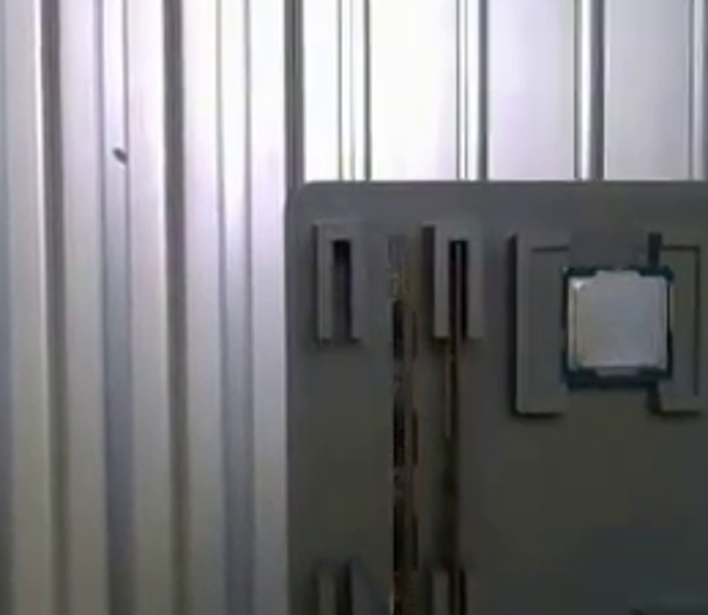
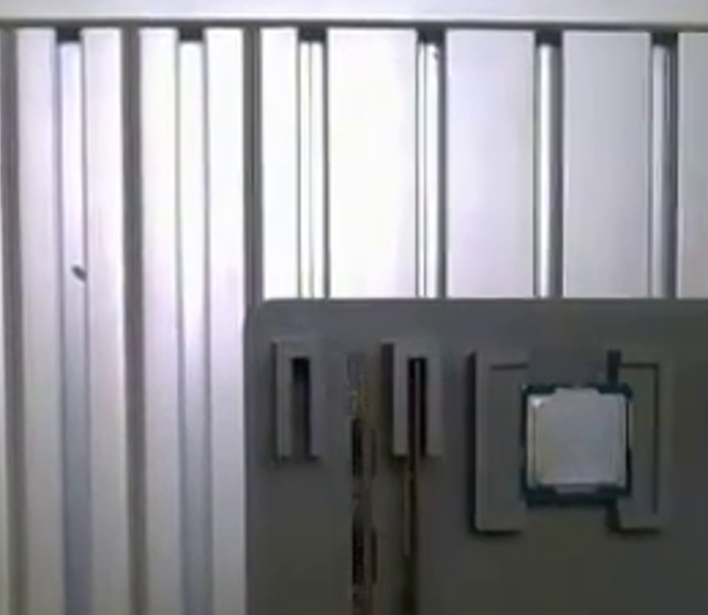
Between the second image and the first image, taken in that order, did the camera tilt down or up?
Down
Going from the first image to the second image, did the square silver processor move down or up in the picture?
Down
